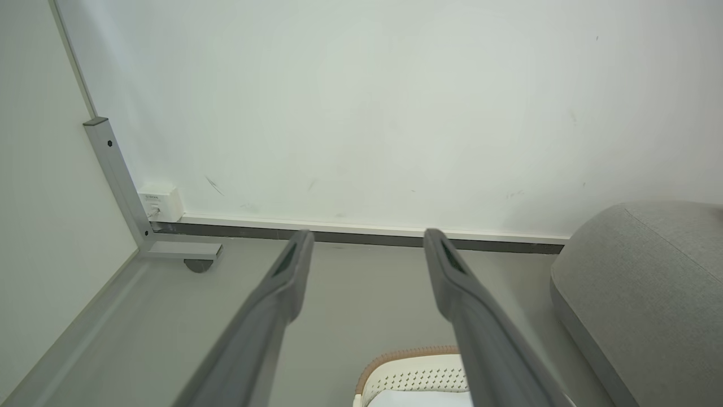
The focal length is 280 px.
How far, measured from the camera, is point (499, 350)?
0.061 metres

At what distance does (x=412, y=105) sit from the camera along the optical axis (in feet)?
2.120

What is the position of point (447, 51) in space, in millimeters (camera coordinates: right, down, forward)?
(180, -353, 584)

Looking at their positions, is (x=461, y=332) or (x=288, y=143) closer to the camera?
(x=461, y=332)

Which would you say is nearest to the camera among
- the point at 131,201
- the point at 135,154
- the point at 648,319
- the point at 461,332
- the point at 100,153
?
the point at 461,332

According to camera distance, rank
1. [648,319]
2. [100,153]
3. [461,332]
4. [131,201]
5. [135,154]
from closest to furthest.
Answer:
[461,332]
[648,319]
[100,153]
[131,201]
[135,154]

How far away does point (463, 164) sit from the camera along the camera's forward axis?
2.399 ft

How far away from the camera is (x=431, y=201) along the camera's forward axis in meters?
0.793

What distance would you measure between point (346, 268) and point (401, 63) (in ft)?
1.742

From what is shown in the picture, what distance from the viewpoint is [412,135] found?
687mm

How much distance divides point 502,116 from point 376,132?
308mm

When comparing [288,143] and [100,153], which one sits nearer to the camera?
[100,153]

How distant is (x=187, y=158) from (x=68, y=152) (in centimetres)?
26.0

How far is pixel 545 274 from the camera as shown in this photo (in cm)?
82.9

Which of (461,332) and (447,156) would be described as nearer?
(461,332)

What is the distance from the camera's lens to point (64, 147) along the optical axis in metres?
0.452

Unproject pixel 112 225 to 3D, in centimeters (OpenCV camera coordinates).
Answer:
(-53.4, 2.2, 56.8)

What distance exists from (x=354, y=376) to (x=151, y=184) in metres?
0.721

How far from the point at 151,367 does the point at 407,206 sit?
690 millimetres

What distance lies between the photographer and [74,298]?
48.4 centimetres

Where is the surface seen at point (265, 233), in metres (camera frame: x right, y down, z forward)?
(-0.294, 0.053, 0.834)

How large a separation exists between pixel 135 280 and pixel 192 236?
18.2 cm

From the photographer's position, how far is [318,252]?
0.821 m
